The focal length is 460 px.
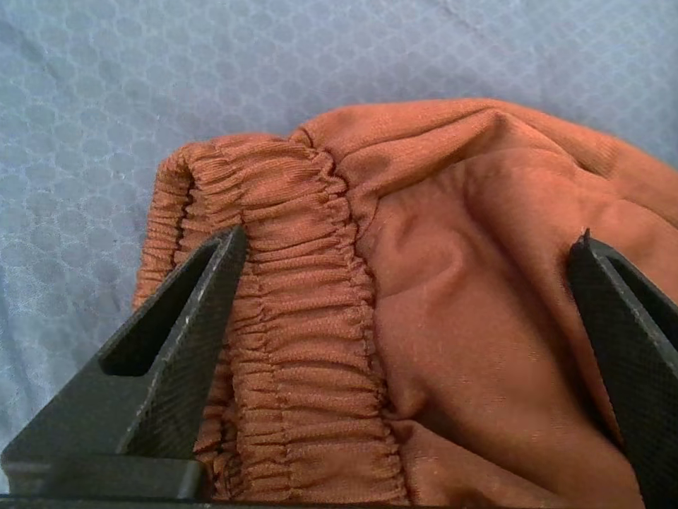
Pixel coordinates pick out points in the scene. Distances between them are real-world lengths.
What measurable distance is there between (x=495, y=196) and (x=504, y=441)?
0.061 m

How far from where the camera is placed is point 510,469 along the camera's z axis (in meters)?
0.109

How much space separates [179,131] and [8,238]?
0.052m

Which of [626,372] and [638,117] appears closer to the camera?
[626,372]

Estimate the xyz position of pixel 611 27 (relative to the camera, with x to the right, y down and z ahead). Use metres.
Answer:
(0.100, -0.083, 0.161)

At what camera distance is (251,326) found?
12.1 cm

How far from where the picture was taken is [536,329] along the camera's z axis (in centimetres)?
11.4

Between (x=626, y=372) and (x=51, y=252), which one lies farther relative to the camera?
(x=51, y=252)

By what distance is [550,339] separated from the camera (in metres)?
0.113

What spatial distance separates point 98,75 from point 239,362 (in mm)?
88

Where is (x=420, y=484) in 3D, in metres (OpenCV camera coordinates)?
(0.020, 0.056, 0.109)

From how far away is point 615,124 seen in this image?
16.0 centimetres

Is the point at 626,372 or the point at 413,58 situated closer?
the point at 626,372

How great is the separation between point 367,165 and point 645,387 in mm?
81

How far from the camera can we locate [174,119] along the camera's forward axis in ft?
0.443

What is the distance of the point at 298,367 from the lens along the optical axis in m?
0.119

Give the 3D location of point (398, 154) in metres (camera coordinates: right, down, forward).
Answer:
(0.016, -0.027, 0.122)

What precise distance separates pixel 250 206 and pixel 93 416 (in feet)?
0.208

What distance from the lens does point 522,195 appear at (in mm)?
115

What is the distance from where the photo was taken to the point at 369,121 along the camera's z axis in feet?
0.414

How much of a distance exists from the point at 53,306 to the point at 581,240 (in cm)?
13.7
